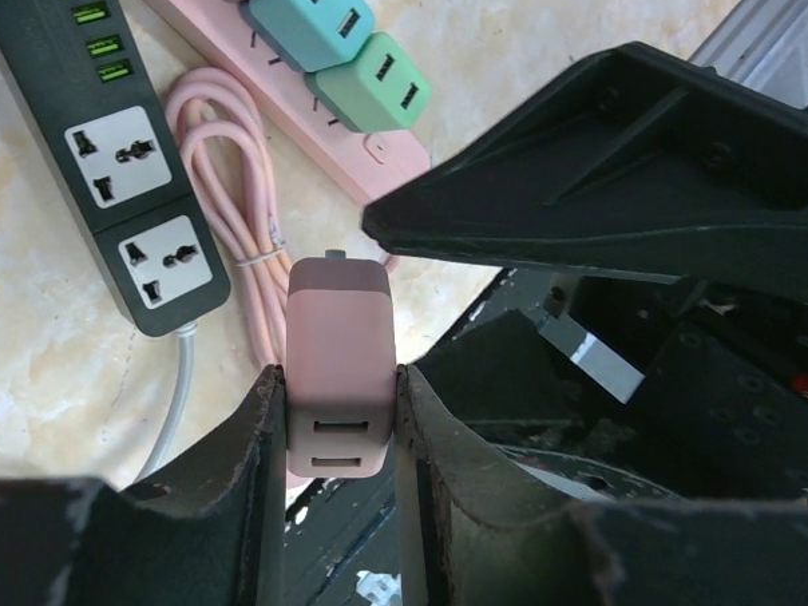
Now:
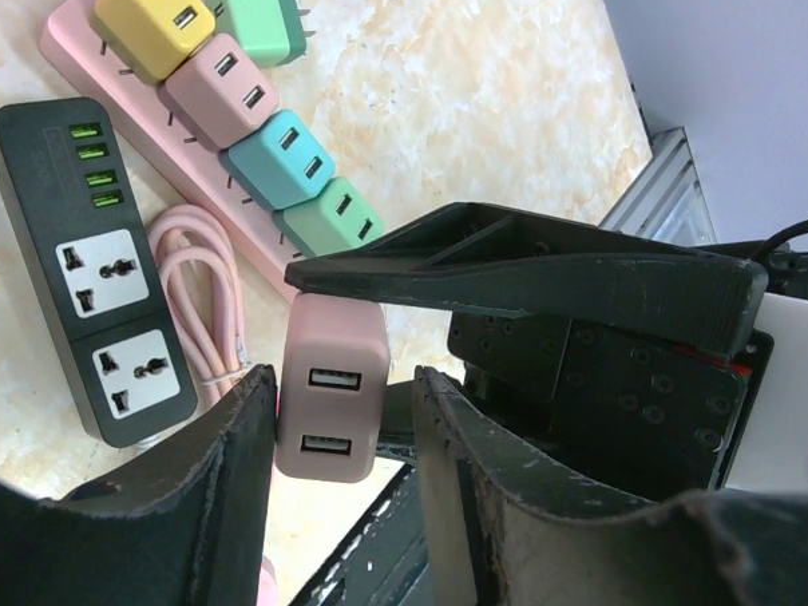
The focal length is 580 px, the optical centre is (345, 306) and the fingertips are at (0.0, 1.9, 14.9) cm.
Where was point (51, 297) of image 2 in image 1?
[67, 186]
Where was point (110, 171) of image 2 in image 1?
[114, 36]
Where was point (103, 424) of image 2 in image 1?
[137, 315]
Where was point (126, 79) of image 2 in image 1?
out of view
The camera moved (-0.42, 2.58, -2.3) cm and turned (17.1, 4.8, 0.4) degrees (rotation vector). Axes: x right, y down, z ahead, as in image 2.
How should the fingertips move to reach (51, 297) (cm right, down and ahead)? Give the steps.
Same point in image 1: (67, 186)
Lens distortion: small
With the camera's turn undone = (67, 186) rotated by (-17.1, -4.8, -0.4) degrees = (9, 362)
Disparity in y = 362 − 297 = 65 px
Pixels from centre = 362 − 306 = 56 px
Depth = (focal length × move down − pixels from centre × move ahead) / disparity = (580 × 2.58 − 56 × (-2.3)) / 65 = (1496.4 − (-128.8)) / 65 = 1625.2 / 65 = 25.0 cm
Right of the camera = (x − centre x) × depth / focal length = (51 − 345) × 25.0 / 580 = -12.7 cm
Down from the camera = (y − centre y) × depth / focal length = (297 − 306) × 25.0 / 580 = -0.4 cm
From the fingertips = (right, down, depth) − fingertips = (-12.7, -0.4, 25.0) − (0.0, 1.9, 14.9) = (-12.7, -2.3, 10.1) cm
Would closing now pinch that exact spot? no
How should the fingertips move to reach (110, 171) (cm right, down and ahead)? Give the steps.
Same point in image 1: (114, 36)
Lens distortion: small
With the camera's turn undone = (114, 36) rotated by (-17.1, -4.8, -0.4) degrees = (77, 222)
Disparity in y = 222 − 171 = 51 px
Pixels from centre = 222 − 306 = -84 px
Depth = (focal length × move down − pixels from centre × move ahead) / disparity = (580 × 2.58 − (-84) × (-2.3)) / 51 = (1496.4 − 193.2) / 51 = 1303.2 / 51 = 25.6 cm
Right of the camera = (x − centre x) × depth / focal length = (110 − 345) × 25.6 / 580 = -10.4 cm
Down from the camera = (y − centre y) × depth / focal length = (171 − 306) × 25.6 / 580 = -6.0 cm
From the fingertips = (right, down, depth) − fingertips = (-10.4, -6.0, 25.6) − (0.0, 1.9, 14.9) = (-10.4, -7.9, 10.7) cm
Would closing now pinch that exact spot? no
